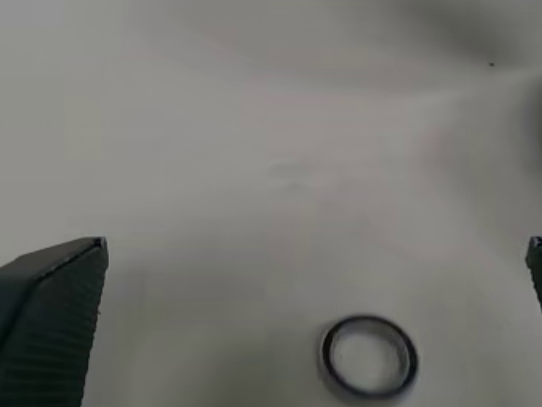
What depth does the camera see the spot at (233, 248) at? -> 15 cm
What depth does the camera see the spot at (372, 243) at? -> 15 cm
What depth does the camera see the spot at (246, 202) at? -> 16 cm
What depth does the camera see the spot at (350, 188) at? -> 16 cm
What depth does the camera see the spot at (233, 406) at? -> 12 cm
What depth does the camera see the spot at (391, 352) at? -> 13 cm
